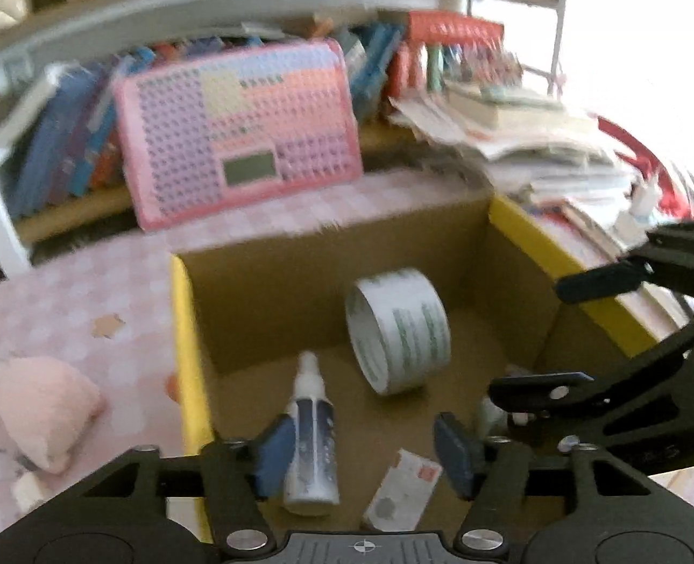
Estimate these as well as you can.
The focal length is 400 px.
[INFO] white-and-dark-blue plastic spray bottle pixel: (311, 455)
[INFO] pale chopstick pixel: Not in this picture.
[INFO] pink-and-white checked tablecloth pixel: (69, 298)
